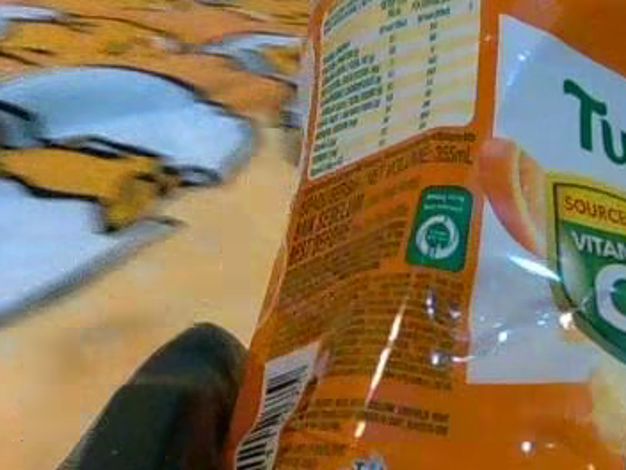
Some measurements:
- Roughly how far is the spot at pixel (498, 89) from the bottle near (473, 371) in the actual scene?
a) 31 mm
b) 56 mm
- a
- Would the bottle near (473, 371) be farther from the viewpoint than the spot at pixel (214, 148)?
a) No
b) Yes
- a
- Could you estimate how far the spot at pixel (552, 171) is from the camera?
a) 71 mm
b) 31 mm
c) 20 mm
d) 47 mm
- a
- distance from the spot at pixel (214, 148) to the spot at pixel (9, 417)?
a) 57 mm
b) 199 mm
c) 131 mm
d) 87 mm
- b
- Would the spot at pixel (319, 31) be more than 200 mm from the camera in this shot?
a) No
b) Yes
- a
